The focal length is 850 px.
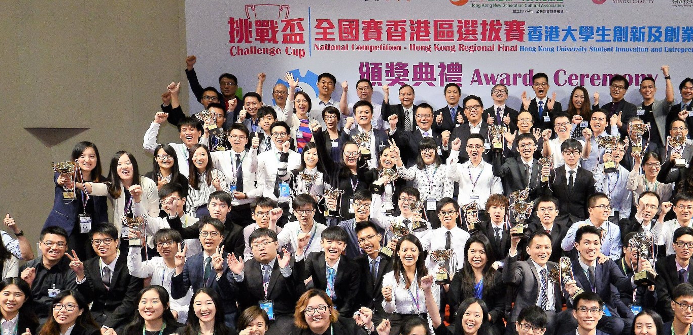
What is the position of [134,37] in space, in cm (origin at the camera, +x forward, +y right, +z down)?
(856, -194, -120)

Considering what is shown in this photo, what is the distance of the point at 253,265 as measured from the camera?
16.9 ft

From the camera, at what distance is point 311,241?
5.49 m

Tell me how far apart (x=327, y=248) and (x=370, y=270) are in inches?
13.3

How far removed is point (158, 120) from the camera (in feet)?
24.1

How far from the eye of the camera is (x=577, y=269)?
15.9 feet

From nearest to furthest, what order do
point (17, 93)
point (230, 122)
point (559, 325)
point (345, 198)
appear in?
point (559, 325) → point (345, 198) → point (230, 122) → point (17, 93)

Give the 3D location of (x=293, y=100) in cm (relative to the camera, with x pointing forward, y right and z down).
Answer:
(738, -42, -55)

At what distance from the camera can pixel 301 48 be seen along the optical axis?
301 inches

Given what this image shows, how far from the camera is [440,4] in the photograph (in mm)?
7594

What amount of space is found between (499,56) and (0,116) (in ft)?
15.8

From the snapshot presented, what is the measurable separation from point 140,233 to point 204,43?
277cm

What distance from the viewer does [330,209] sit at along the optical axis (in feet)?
19.4

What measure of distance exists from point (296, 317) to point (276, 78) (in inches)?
140

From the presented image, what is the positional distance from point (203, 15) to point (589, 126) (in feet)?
11.3

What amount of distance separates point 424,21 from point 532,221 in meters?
2.61

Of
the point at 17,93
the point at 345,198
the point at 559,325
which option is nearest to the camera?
the point at 559,325

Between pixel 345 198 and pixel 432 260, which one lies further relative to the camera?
pixel 345 198

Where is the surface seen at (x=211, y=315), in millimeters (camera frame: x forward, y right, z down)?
(4570, -692, 780)

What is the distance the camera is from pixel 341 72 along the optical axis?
768cm

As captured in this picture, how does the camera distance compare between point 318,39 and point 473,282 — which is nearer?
point 473,282

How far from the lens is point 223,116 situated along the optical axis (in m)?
7.24

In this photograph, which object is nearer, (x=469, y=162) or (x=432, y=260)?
(x=432, y=260)
